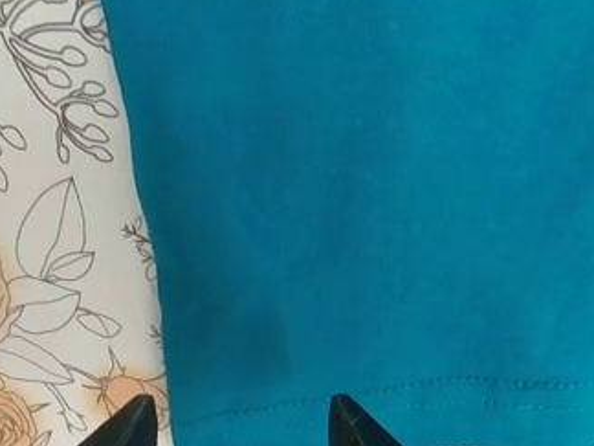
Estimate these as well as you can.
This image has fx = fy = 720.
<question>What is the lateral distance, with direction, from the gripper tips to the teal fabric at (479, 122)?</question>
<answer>4.7 cm right.</answer>
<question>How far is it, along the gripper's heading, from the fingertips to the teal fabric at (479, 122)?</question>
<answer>About 3.7 cm.</answer>
